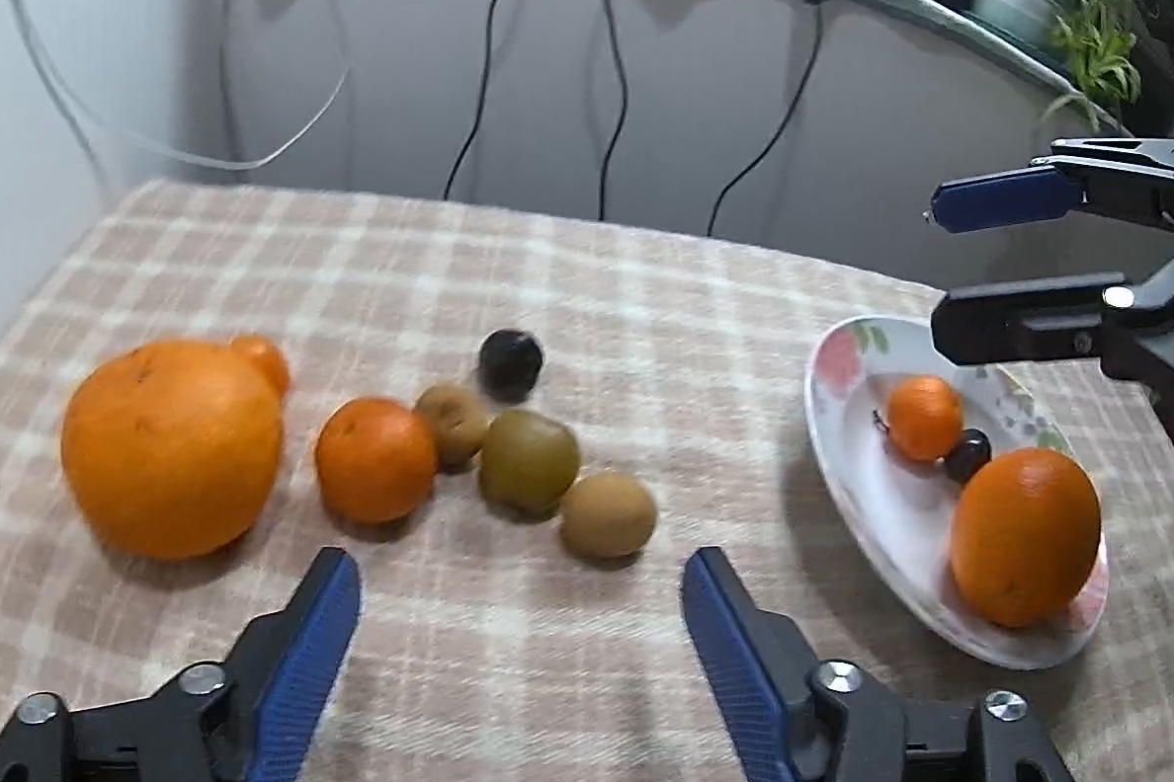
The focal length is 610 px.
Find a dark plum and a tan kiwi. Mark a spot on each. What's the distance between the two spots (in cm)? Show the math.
Dark plum: at (510, 363), depth ≈ 22.8 cm
Tan kiwi: at (606, 513), depth ≈ 18.1 cm
Offset in the image plane ≈ 5.6 cm
Depth offset = 22.8 − 18.1 = 4.7 cm
Total distance = √(offset in the image plane² + depth offset²) = √(5.6² + 4.7²) = 7.3 cm
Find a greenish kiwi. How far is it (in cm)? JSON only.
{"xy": [527, 463], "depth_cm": 19.0}
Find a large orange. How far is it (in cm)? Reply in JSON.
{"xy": [173, 450], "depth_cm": 14.2}
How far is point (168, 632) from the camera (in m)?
0.150
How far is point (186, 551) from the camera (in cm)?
15.4
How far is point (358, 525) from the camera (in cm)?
19.0
